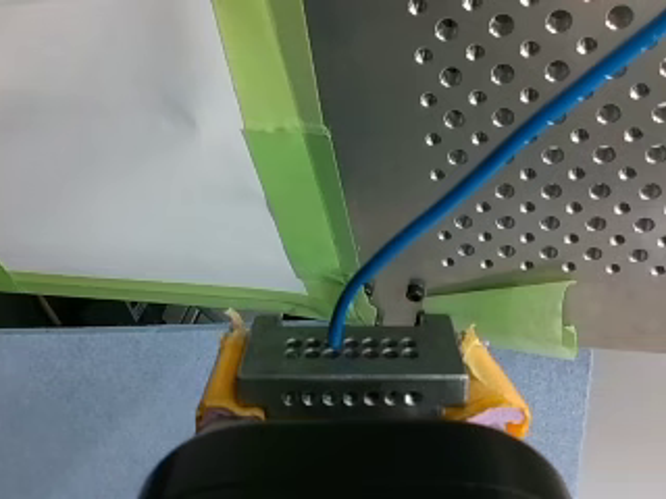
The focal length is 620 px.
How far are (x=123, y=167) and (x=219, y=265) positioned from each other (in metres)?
0.09

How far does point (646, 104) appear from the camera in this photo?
246 millimetres

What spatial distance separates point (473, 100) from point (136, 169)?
19.2 cm

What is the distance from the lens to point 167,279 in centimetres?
43.0

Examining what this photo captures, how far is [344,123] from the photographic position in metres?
0.29

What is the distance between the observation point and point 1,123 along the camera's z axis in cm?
36.5

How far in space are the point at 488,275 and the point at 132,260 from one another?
0.776 ft

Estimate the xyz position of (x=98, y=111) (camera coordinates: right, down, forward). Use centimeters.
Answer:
(-12.2, -7.2, 33.1)

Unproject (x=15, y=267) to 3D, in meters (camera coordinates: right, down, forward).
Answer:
(-0.238, 0.013, 0.475)

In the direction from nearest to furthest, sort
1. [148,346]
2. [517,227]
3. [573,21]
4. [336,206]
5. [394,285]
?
1. [573,21]
2. [517,227]
3. [336,206]
4. [394,285]
5. [148,346]

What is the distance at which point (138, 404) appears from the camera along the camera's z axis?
477 millimetres

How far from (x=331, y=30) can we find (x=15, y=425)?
430 mm

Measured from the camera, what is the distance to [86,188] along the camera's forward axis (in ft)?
1.25

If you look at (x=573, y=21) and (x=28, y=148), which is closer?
(x=573, y=21)

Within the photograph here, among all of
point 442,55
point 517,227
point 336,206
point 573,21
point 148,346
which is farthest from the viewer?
point 148,346

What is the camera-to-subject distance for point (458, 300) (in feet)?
1.17

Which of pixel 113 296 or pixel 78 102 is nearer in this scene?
pixel 78 102

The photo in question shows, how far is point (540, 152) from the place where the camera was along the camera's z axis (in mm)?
274

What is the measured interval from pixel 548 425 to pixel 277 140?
28.5 centimetres

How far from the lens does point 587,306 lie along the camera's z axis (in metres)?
0.34

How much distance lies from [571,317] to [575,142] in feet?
0.39

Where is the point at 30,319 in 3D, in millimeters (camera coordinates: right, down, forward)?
(-359, 83, 749)

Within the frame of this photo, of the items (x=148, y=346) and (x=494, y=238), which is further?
(x=148, y=346)
